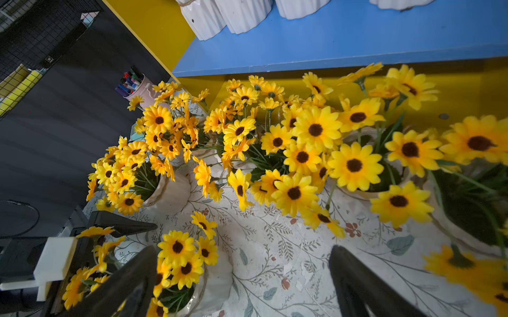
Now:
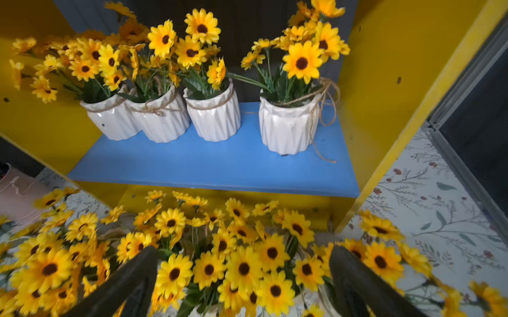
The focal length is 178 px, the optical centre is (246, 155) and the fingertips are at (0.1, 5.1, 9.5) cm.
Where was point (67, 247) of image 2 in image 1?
[169, 111]
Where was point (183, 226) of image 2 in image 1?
[255, 101]
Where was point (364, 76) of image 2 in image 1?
out of view
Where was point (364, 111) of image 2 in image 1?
out of view
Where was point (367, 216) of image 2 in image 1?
out of view
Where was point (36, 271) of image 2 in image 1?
[152, 119]
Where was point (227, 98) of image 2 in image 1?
out of view
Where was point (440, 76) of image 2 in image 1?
out of view
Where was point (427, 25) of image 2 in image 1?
out of view
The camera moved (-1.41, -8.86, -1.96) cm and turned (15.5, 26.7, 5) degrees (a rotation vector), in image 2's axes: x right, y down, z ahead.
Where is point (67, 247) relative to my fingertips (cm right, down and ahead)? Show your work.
Same point in image 1: (169, 111)
Lens distortion: small, but non-square pixels can throw off triangulation
Depth by eye ~ 21.6 cm
Right of the camera ~ -21.7 cm
Down from the camera ~ 10.5 cm
Offset = (right, down, depth) - fingertips = (-21.7, 10.5, 21.6) - (0.1, 5.1, 9.5) = (-21.8, 5.4, 12.1) cm
Is that point where the fingertips would close? no
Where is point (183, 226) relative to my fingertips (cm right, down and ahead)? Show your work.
Same point in image 1: (255, 101)
Lens distortion: small, but non-square pixels can throw off triangulation
Depth by eye ~ 24.2 cm
Right of the camera ~ -8.5 cm
Down from the camera ~ 9.0 cm
Offset = (right, down, depth) - fingertips = (-8.5, 9.0, 24.2) - (0.1, 5.1, 9.5) = (-8.6, 3.9, 14.7) cm
Is that point where the fingertips would close? no
